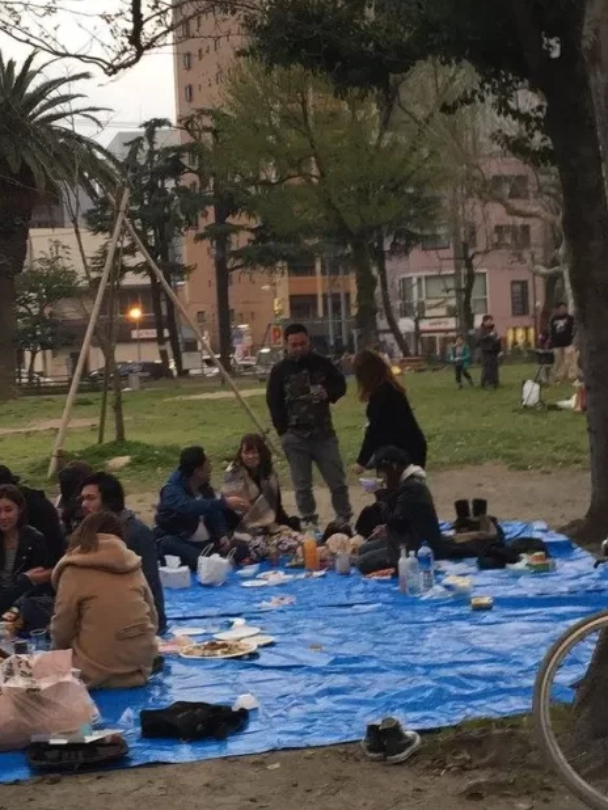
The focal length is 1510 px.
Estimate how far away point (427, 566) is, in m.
10.938
